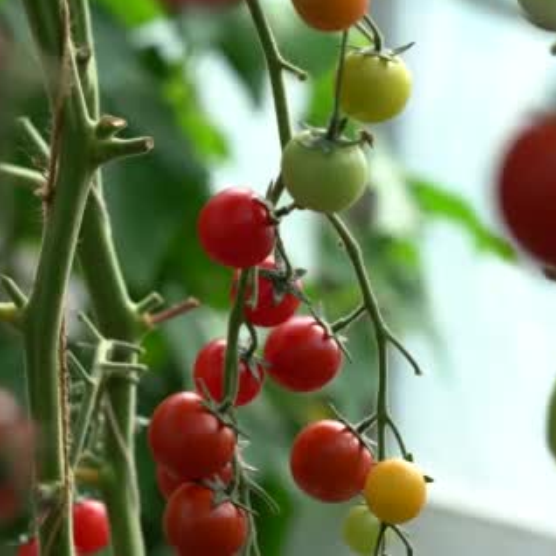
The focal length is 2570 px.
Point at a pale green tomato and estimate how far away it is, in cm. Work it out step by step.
Location: (324, 172)
Endpoints: (284, 152), (362, 193)
Size in the image = sqrt((362 - 284)^2 + (193 - 152)^2) = 88 px
Actual size: about 2.2 cm
Distance = focal length * actual size / size in the image = 2570 * 2.2 / 88 = 64.3 cm
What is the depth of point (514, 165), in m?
0.459
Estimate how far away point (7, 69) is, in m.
0.442
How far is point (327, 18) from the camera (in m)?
0.642
